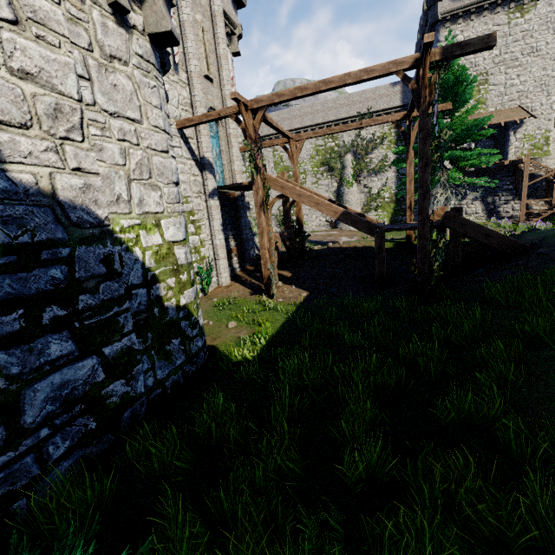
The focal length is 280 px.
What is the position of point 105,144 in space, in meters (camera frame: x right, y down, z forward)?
(-2.86, -2.21, 4.61)

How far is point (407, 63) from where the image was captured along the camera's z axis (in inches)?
342

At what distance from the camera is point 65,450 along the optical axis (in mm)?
3973

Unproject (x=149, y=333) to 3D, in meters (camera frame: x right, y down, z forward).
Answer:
(-2.49, 1.09, 5.41)

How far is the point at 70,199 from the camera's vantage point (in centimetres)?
409

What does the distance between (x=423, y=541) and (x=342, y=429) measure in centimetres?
174

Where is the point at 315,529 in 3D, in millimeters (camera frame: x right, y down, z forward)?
(390, 2603, 2867)

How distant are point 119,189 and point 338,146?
3594 cm

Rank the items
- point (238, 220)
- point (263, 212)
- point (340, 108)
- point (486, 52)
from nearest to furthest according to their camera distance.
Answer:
point (263, 212) → point (238, 220) → point (486, 52) → point (340, 108)

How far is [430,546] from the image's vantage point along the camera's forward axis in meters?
2.65

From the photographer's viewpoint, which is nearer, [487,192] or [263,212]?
[263,212]

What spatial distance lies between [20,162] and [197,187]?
401 inches

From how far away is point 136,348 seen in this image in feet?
16.8

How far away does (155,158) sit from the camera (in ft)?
18.5

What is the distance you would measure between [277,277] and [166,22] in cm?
993

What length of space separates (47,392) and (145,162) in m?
4.15

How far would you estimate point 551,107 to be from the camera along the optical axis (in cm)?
2578

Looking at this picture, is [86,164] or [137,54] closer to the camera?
[86,164]

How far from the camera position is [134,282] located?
511 cm

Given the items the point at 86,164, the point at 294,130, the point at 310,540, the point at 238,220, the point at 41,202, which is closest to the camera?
the point at 310,540

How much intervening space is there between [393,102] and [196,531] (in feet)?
130

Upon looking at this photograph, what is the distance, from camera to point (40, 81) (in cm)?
375

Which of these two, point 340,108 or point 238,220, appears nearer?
point 238,220
